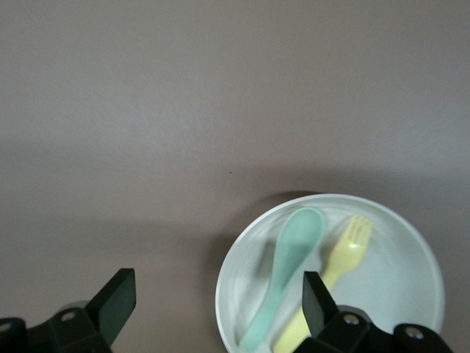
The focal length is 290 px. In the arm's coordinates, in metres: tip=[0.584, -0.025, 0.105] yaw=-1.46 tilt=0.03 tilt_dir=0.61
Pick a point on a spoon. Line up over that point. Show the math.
Spoon: at (302, 231)
Going straight down, the gripper lands at: (228, 238)
Error right in the image ≈ 0.068 m
Error up in the image ≈ 0.008 m
Image right, in the arm's axes = (cos(yaw), sin(yaw)) = (cos(-1.46), sin(-1.46)) = (0.111, -0.994)
Image up, in the arm's axes = (-sin(yaw), cos(yaw)) = (0.994, 0.111)
Move = error right × image right + error up × image up = 0.068 × (0.111, -0.994) + 0.008 × (0.994, 0.111) = (0.016, -0.067) m
Target = tip + move = (0.584, -0.025) + (0.016, -0.067) = (0.600, -0.092) m
Length of the move = √(0.016² + (-0.067)²) = 0.069 m
Lined up before moving (within 0.02 m)? 0.069 ≥ 0.02, so no
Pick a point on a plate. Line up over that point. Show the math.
Plate: at (395, 284)
Going straight down, the gripper lands at: (228, 238)
Error right in the image ≈ 0.160 m
Error up in the image ≈ -0.049 m
Image right, in the arm's axes = (cos(yaw), sin(yaw)) = (cos(-1.46), sin(-1.46)) = (0.111, -0.994)
Image up, in the arm's axes = (-sin(yaw), cos(yaw)) = (0.994, 0.111)
Move = error right × image right + error up × image up = 0.160 × (0.111, -0.994) + (-0.049) × (0.994, 0.111) = (-0.031, -0.164) m
Target = tip + move = (0.584, -0.025) + (-0.031, -0.164) = (0.553, -0.189) m
Length of the move = √((-0.031)² + (-0.164)²) = 0.167 m
Lined up before moving (within 0.02 m)? 0.167 ≥ 0.02, so no
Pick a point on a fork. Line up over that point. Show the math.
Fork: at (348, 251)
Going straight down, the gripper lands at: (228, 238)
Error right in the image ≈ 0.109 m
Error up in the image ≈ -0.011 m
Image right, in the arm's axes = (cos(yaw), sin(yaw)) = (cos(-1.46), sin(-1.46)) = (0.111, -0.994)
Image up, in the arm's axes = (-sin(yaw), cos(yaw)) = (0.994, 0.111)
Move = error right × image right + error up × image up = 0.109 × (0.111, -0.994) + (-0.011) × (0.994, 0.111) = (0.001, -0.110) m
Target = tip + move = (0.584, -0.025) + (0.001, -0.110) = (0.585, -0.135) m
Length of the move = √(0.001² + (-0.110)²) = 0.110 m
Lined up before moving (within 0.02 m)? 0.110 ≥ 0.02, so no
